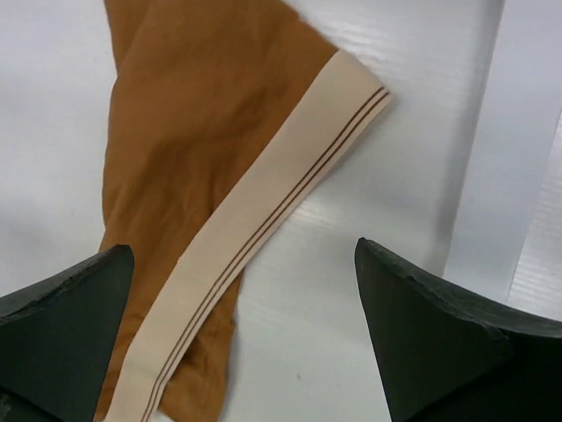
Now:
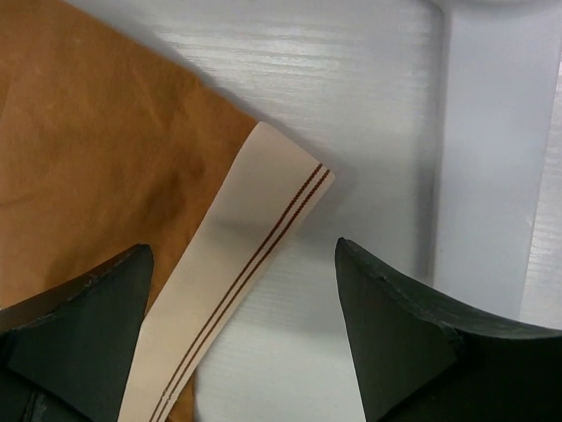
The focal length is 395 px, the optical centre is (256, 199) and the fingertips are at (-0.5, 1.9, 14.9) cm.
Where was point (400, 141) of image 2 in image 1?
[454, 71]
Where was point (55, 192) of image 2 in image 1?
[166, 94]
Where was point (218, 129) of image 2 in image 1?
[304, 55]
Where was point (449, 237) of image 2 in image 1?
[481, 153]
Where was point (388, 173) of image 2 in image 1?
[438, 96]
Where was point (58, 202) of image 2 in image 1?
[169, 101]
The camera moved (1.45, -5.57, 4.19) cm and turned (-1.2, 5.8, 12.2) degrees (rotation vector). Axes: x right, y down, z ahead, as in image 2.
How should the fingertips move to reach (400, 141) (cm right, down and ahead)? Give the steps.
In image 1: (454, 71)
Lens distortion: small
Corrected for the turn = (454, 71) rotated by (1.2, -5.8, -12.2) degrees = (377, 34)
Parallax in y = 34 - 141 = -107 px
Pixels from centre = 34 - 199 = -165 px
Depth = (focal length * move down - pixels from centre * move ahead) / parallax = (395 * (-5.57) - (-165) * 4.19) / (-107) = (-2200.15 - (-691.35)) / (-107) = -1508.8 / (-107) = 14.1 cm
Right of the camera = (x - centre x) * depth / focal length = (400 - 256) * 14.1 / 395 = 5.1 cm
Down from the camera = (y - centre y) * depth / focal length = (141 - 199) * 14.1 / 395 = -2.1 cm
From the fingertips = (right, down, depth) - fingertips = (5.1, -2.1, 14.1) - (-0.5, 1.9, 14.9) = (5.6, -4.0, -0.8) cm
Between the fingers? no
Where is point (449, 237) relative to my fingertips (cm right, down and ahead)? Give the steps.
In image 1: (481, 153)
Lens distortion: small
Corrected for the turn = (481, 153) rotated by (1.2, -5.8, -12.2) degrees = (417, 107)
Parallax in y = 107 - 237 = -130 px
Pixels from centre = 107 - 199 = -92 px
Depth = (focal length * move down - pixels from centre * move ahead) / parallax = (395 * (-5.57) - (-92) * 4.19) / (-130) = (-2200.15 - (-385.48)) / (-130) = -1814.67 / (-130) = 14.0 cm
Right of the camera = (x - centre x) * depth / focal length = (449 - 256) * 14.0 / 395 = 6.8 cm
Down from the camera = (y - centre y) * depth / focal length = (237 - 199) * 14.0 / 395 = 1.3 cm
From the fingertips = (right, down, depth) - fingertips = (6.8, 1.3, 14.0) - (-0.5, 1.9, 14.9) = (7.3, -0.6, -0.9) cm
Between the fingers? no
